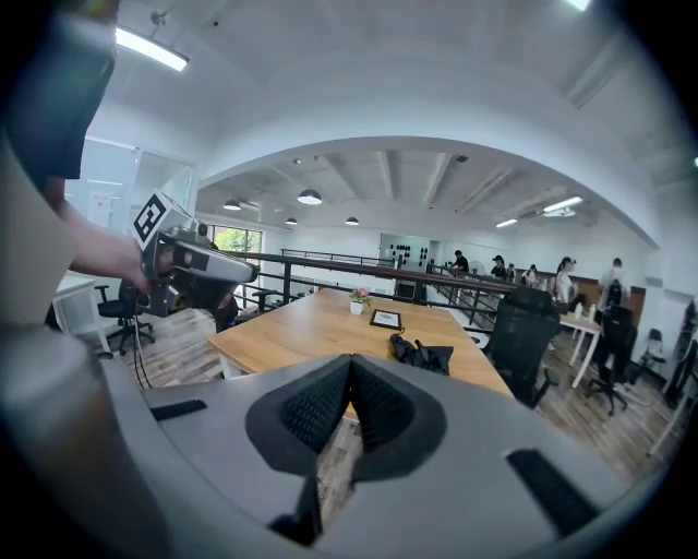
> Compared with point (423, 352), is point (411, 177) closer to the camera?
No.
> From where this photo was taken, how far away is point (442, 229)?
18.0 feet.
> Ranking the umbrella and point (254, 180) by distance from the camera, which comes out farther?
Point (254, 180).
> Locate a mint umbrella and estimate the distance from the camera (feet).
I can't spot any mint umbrella.
